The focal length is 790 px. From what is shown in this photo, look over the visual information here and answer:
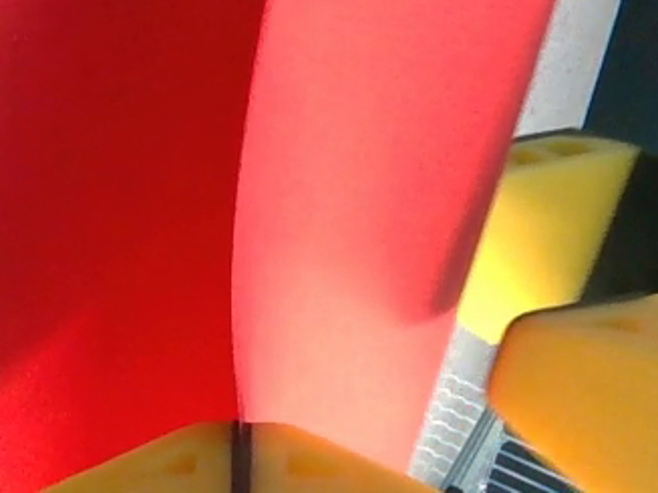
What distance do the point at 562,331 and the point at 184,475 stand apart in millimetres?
60

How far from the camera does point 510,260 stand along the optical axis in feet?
0.590

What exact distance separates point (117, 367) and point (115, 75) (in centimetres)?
3.5

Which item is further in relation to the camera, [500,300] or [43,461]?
[500,300]

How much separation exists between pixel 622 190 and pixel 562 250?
19mm

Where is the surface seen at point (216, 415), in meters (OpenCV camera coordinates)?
(-0.014, 0.021, 0.097)

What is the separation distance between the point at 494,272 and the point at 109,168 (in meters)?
0.115

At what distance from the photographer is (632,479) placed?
0.367 ft

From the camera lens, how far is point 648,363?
0.356 feet

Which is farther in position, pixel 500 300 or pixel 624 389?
pixel 500 300

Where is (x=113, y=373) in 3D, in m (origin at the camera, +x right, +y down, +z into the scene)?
(-0.026, 0.015, 0.093)

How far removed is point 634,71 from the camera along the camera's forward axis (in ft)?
2.145

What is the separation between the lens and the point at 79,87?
0.078 metres

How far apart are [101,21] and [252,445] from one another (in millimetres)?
46

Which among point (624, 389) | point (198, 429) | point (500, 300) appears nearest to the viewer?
point (198, 429)

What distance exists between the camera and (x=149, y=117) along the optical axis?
3.19 inches

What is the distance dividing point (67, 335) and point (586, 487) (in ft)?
0.241

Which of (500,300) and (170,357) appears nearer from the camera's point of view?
(170,357)

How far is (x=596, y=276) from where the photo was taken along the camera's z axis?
18.8 cm

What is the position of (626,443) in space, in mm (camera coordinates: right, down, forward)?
(39, 26, 112)

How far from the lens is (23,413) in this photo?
9.4cm

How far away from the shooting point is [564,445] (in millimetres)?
115

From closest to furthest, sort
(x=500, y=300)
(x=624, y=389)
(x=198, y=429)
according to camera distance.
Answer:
1. (x=198, y=429)
2. (x=624, y=389)
3. (x=500, y=300)
